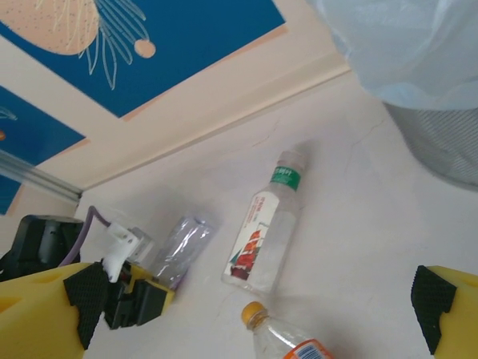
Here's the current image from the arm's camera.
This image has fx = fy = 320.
left or right for the bin at (464,147)
=> right
Forward gap along the approach axis between gripper tips and the bin at (464,147)?
=> 180 mm
